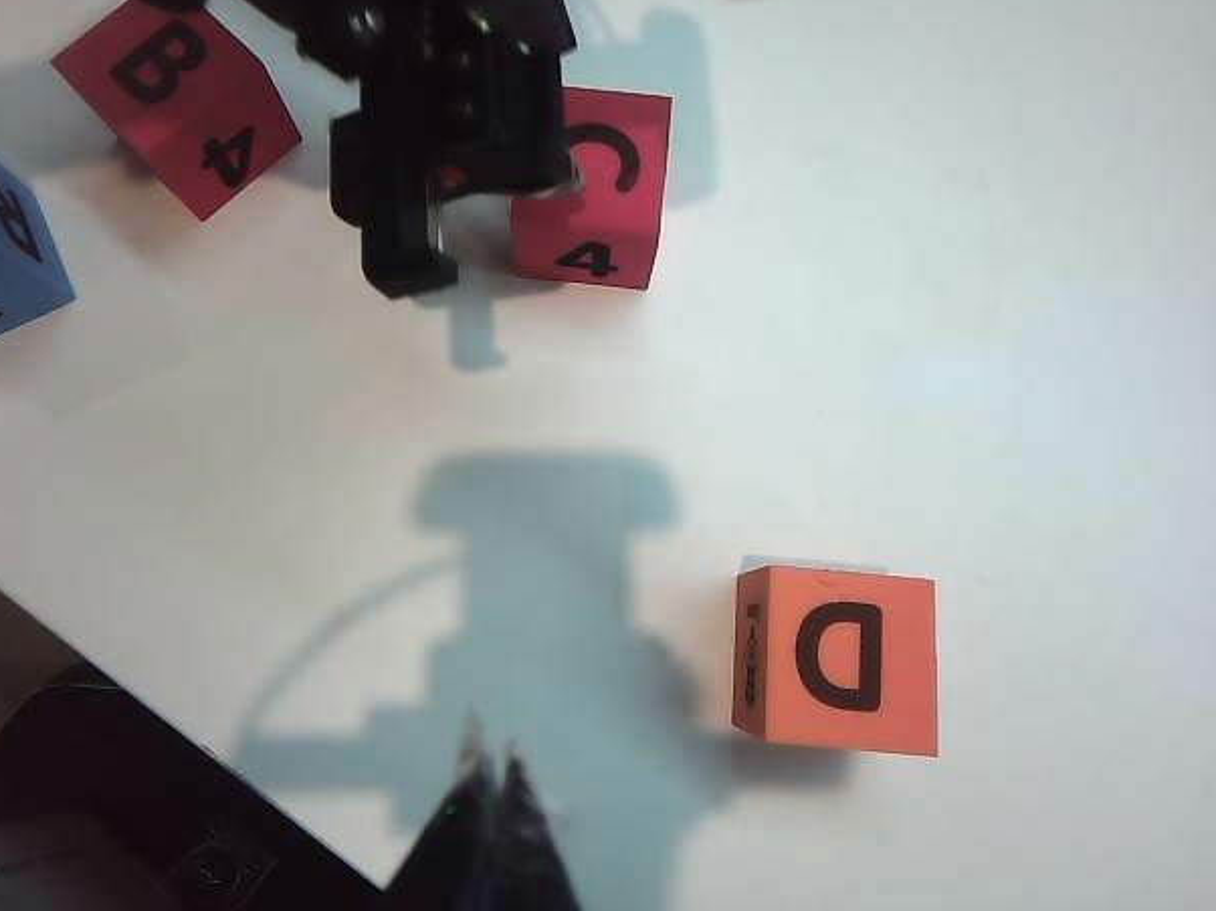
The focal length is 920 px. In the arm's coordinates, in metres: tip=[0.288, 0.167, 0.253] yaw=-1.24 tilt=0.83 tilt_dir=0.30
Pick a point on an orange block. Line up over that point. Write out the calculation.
Orange block: at (837, 647)
Going straight down, the gripper lands at: (538, 714)
Gap right in the picture ≈ 0.089 m
Gap up in the picture ≈ 0.022 m
Picture right, in the arm's axes = (cos(yaw), sin(yaw)) = (cos(-1.24), sin(-1.24)) = (0.325, -0.946)
Picture up, in the arm's axes = (-sin(yaw), cos(yaw)) = (0.946, 0.325)
Move = gap right × picture right + gap up × picture up = 0.089 × (0.325, -0.946) + 0.022 × (0.946, 0.325) = (0.050, -0.077) m
New position = tip + move = (0.288, 0.167) + (0.050, -0.077) = (0.338, 0.090) m
Length of the move = √(0.050² + (-0.077)²) = 0.092 m
Lined up before moving (within 0.02 m)? 0.092 ≥ 0.02, so no
